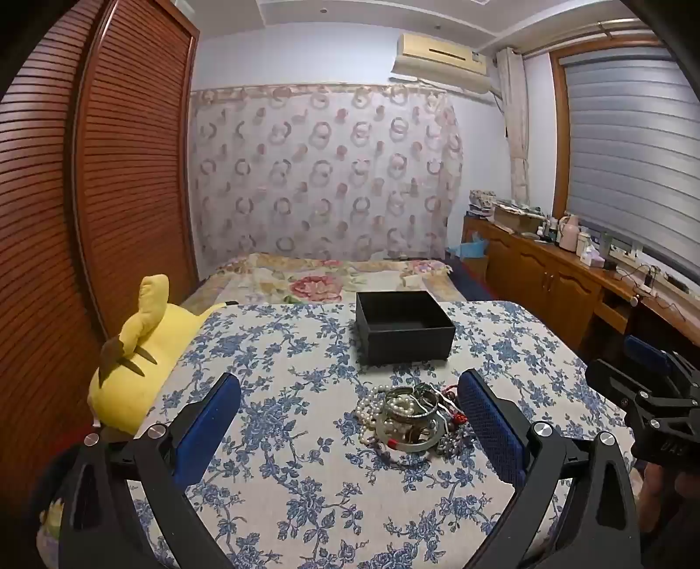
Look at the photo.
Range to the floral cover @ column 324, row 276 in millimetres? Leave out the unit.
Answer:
1406
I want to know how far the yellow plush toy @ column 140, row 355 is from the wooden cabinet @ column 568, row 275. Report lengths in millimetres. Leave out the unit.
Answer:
1846
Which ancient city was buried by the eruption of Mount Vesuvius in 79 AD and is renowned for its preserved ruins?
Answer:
Pompeii
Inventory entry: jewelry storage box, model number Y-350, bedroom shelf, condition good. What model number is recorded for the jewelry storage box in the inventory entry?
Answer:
The recorded model number is Y-350.
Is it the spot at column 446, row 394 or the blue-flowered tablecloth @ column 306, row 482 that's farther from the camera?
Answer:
spot at column 446, row 394
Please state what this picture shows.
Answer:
The picture shows a bedroom in which two gripper arms extend over a cloth-covered surface holding an open box and a pile of jewelry.
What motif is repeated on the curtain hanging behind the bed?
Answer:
Rings and circles
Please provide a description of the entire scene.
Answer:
A surface covered with a patterned cloth stands in the foreground of a bedroom, with an open box and a heap of beads and bangles on it. Behind it are a bed and a curtain, with an air conditioner mounted high on the wall. Slatted wardrobe doors and a plush toy are on the left, while a wooden desk and a window with a blind are on the right.
